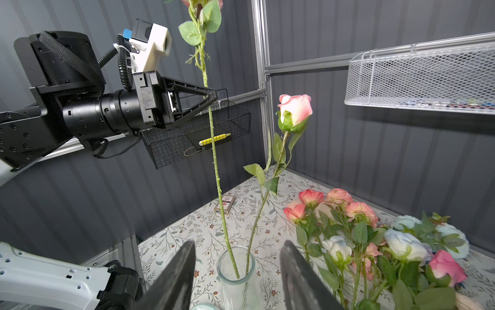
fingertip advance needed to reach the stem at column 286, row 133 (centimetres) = 20.1
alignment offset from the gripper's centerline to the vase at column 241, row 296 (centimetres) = right: 0.7, down: 24.4
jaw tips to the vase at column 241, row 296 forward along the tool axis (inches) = 3.7
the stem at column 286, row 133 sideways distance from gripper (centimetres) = right: 8.0
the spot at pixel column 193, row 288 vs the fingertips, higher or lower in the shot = lower
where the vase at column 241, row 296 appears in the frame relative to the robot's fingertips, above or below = below
